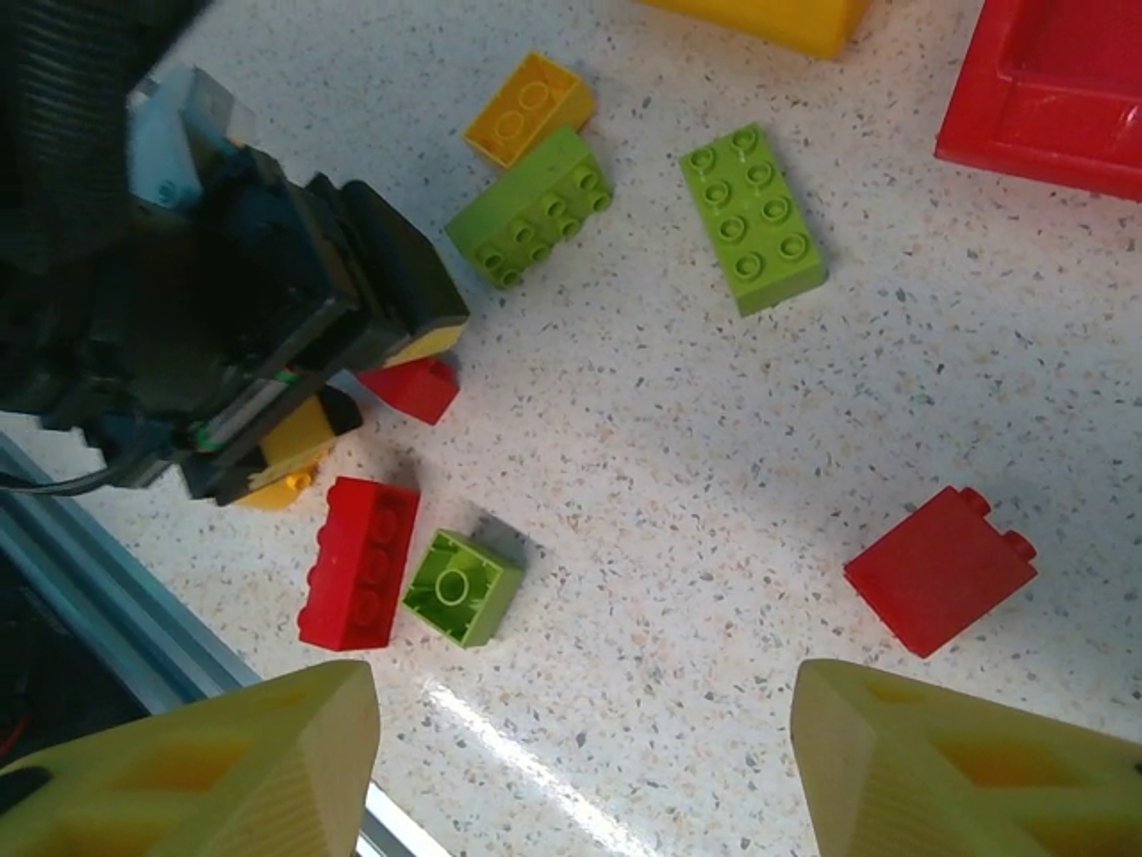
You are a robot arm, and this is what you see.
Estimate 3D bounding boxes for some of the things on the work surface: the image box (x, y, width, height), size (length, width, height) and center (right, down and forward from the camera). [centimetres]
green toy brick: [682, 125, 146, 191]; [6.5, 3.1, 2.3]; [6.7, -7.5, 25.6] cm
green toy brick: [403, 530, 120, 118]; [3.7, 3.2, 2.4]; [-3.8, 6.0, 26.1] cm

